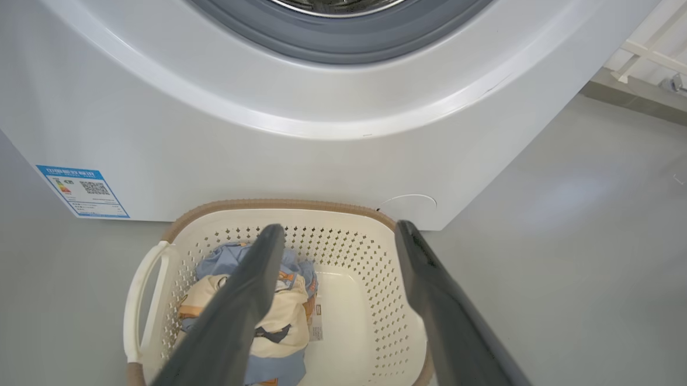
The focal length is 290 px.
Quick one: depth of the spot at pixel [567, 51]? Give it in centimeters.
=> 24.5 cm
Please determine how far apart the spot at pixel [569, 301] and the spot at pixel [337, 58] are. Give it in centimeters.
=> 58.2 cm
What's the spatial distance between the blue energy label @ [82, 191] and the clothes @ [290, 321]? Give it in centimeters.
=> 28.2 cm
depth of the clothes @ [290, 321]
Give it in centimeters.
=> 31.8 cm
